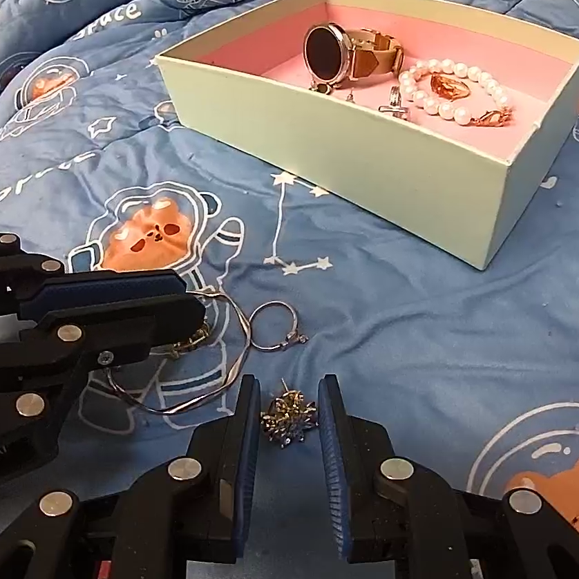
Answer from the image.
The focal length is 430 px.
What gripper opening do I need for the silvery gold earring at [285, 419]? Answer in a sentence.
The estimated width of the silvery gold earring at [285, 419] is 1.4 centimetres.

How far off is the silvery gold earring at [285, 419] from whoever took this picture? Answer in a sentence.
In camera coordinates, the silvery gold earring at [285, 419] has a depth of 12.5 centimetres.

